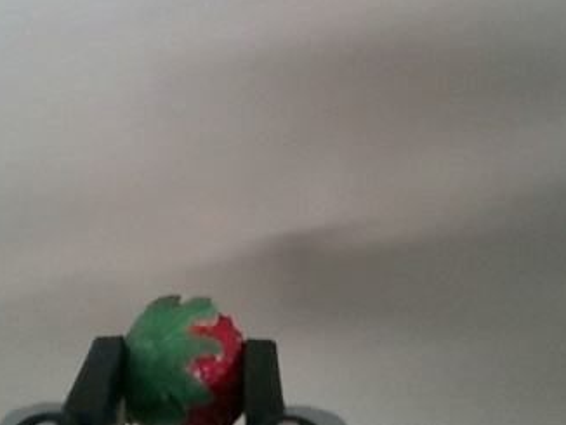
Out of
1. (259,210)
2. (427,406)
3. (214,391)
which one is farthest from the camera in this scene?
(427,406)

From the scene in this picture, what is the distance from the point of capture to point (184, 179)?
8.52 inches

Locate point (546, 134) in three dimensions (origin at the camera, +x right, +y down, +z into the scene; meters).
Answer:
(0.080, -0.024, 0.209)

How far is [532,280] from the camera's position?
225 millimetres

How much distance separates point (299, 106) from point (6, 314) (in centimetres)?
12.6

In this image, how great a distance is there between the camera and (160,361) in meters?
0.146

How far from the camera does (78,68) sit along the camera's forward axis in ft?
0.672

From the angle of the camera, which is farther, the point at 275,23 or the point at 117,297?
the point at 117,297

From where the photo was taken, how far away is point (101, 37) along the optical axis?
7.93 inches

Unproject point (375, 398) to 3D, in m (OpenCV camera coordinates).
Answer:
(0.031, 0.063, 0.241)

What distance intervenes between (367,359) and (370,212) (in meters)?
0.052

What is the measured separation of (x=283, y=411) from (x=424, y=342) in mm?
113

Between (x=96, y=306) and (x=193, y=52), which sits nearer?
(x=193, y=52)

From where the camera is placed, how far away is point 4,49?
0.203 metres

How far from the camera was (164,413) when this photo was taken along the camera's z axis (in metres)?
0.145

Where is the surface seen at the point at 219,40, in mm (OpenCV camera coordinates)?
(-20, -53, 201)

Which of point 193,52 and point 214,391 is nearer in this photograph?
point 214,391

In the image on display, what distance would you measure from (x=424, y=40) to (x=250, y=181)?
0.226 ft

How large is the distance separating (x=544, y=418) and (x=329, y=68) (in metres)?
0.140

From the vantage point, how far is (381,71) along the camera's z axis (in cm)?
20.4

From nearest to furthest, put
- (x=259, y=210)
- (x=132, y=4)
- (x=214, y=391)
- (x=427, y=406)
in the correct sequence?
(x=214, y=391) → (x=132, y=4) → (x=259, y=210) → (x=427, y=406)

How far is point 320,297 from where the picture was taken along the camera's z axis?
22.9 centimetres

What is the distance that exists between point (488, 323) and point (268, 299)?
7.3 centimetres
